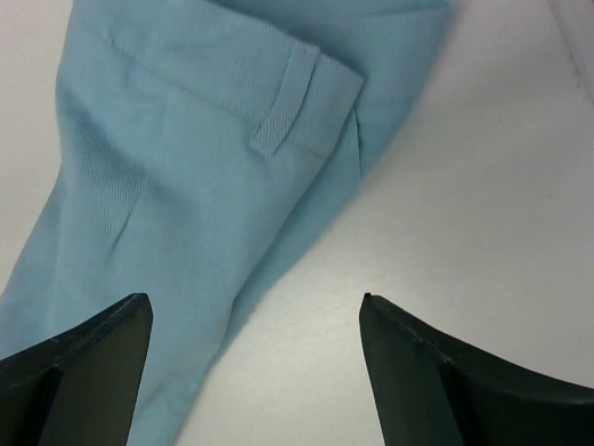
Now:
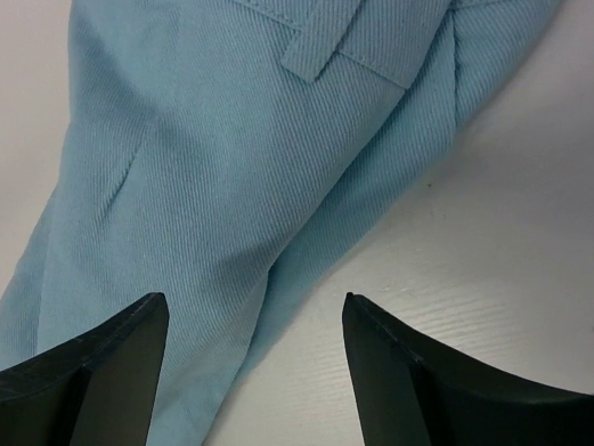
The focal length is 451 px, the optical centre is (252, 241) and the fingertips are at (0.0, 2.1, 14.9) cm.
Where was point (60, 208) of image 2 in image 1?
[68, 250]
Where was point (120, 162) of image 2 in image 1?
[121, 213]
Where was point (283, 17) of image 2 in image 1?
[248, 115]
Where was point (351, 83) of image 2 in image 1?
[295, 158]
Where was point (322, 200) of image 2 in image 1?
[272, 231]
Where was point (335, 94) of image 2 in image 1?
[286, 164]
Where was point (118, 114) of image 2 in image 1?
[115, 175]
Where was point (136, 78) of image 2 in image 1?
[125, 145]
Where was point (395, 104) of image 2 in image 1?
[320, 167]
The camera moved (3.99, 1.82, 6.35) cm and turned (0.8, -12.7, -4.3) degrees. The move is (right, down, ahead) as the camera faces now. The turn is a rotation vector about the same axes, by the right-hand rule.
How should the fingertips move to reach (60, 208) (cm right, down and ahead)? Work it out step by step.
In image 1: (68, 250)
Lens distortion: small
Corrected for the turn = (68, 250) rotated by (-0.8, 12.7, 4.3) degrees = (176, 246)
Parallax in x = 176 - 60 = 116 px
Pixels from centre = 176 - 252 = -76 px
Depth = (focal length * move right - pixels from centre * move ahead) / parallax = (451 * 3.99 - (-76) * 6.35) / 116 = (1799.49 - (-482.6)) / 116 = 2282.09 / 116 = 19.7 cm
Right of the camera = (x - centre x) * depth / focal length = (60 - 252) * 19.7 / 451 = -8.4 cm
Down from the camera = (y - centre y) * depth / focal length = (208 - 241) * 19.7 / 451 = -1.4 cm
Offset = (right, down, depth) - fingertips = (-8.4, -1.4, 19.7) - (0.0, 2.1, 14.9) = (-8.4, -3.5, 4.8) cm
If I closed now, would that point be between the fingertips? no
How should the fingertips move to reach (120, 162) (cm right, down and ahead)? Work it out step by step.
In image 1: (121, 213)
Lens distortion: small
Corrected for the turn = (121, 213) rotated by (-0.8, 12.7, 4.3) degrees = (227, 215)
Parallax in x = 227 - 120 = 107 px
Pixels from centre = 227 - 252 = -25 px
Depth = (focal length * move right - pixels from centre * move ahead) / parallax = (451 * 3.99 - (-25) * 6.35) / 107 = (1799.49 - (-158.75)) / 107 = 1958.24 / 107 = 18.3 cm
Right of the camera = (x - centre x) * depth / focal length = (120 - 252) * 18.3 / 451 = -5.4 cm
Down from the camera = (y - centre y) * depth / focal length = (162 - 241) * 18.3 / 451 = -3.2 cm
Offset = (right, down, depth) - fingertips = (-5.4, -3.2, 18.3) - (0.0, 2.1, 14.9) = (-5.4, -5.3, 3.4) cm
If I closed now, would that point be between the fingertips? no
